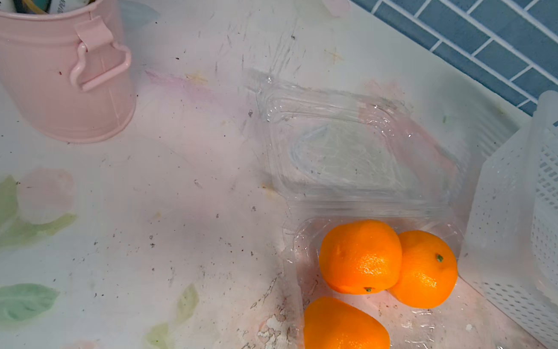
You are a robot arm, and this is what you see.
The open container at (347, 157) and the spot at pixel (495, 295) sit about 9.3 inches from each other.
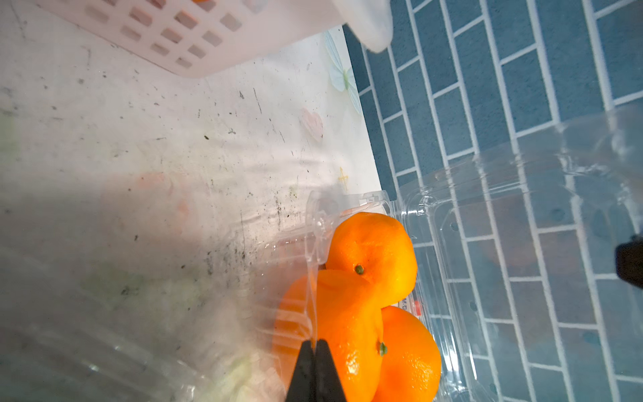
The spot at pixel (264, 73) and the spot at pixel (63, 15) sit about 4.5 inches from each other.
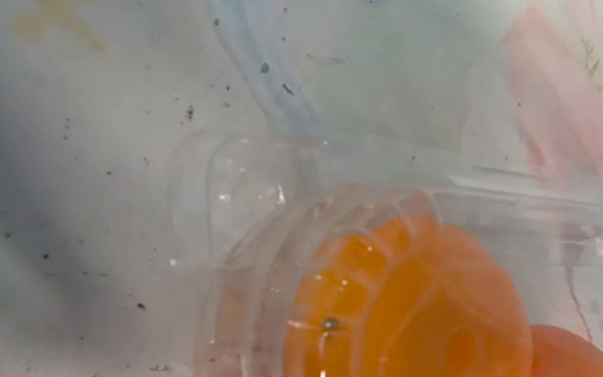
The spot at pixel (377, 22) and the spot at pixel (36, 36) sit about 4.5 inches from each other.
